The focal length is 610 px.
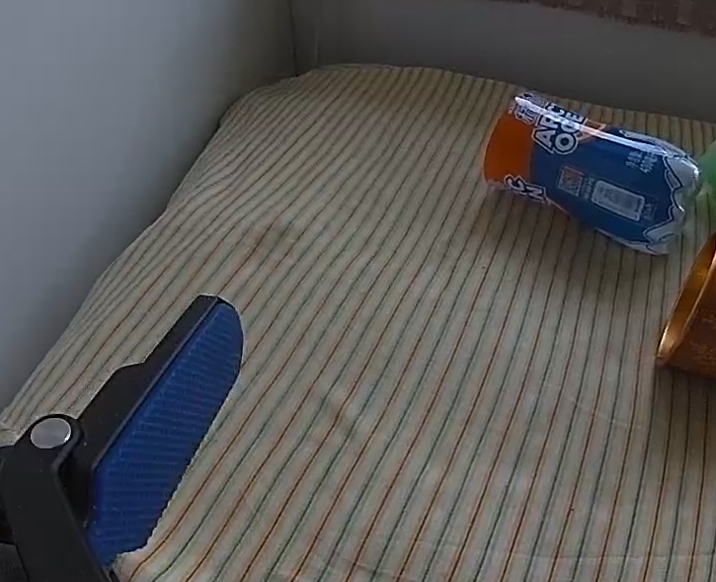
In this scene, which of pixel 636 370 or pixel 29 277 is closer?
pixel 636 370

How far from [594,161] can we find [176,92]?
315 mm

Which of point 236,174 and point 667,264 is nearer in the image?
point 667,264

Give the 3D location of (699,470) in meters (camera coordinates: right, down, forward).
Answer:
(0.148, 0.092, 0.240)

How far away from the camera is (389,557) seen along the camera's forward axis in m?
0.236

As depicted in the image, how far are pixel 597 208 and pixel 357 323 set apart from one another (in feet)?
0.491

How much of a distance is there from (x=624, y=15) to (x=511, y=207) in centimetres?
22.1

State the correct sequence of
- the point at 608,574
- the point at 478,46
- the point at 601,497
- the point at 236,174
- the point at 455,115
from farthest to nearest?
the point at 478,46
the point at 455,115
the point at 236,174
the point at 601,497
the point at 608,574

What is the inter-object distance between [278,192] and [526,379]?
202mm

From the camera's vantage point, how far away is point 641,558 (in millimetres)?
219

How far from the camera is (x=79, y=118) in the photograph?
1.173ft

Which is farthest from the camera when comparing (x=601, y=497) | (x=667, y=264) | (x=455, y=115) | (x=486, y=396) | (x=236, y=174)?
(x=455, y=115)

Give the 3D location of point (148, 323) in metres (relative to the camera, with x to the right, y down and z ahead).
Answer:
(-0.117, 0.023, 0.327)

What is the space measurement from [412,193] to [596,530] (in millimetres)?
241

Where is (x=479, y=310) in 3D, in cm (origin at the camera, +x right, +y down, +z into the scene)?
(6.4, 1.1, 32.0)

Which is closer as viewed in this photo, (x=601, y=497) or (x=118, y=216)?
(x=601, y=497)

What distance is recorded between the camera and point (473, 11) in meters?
0.490

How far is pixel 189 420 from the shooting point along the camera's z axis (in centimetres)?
10.1

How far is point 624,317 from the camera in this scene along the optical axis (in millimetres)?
309

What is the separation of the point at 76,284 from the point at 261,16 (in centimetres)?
30.1

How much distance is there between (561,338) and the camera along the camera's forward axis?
0.999 feet

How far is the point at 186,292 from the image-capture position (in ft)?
1.118

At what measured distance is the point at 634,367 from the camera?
0.940ft
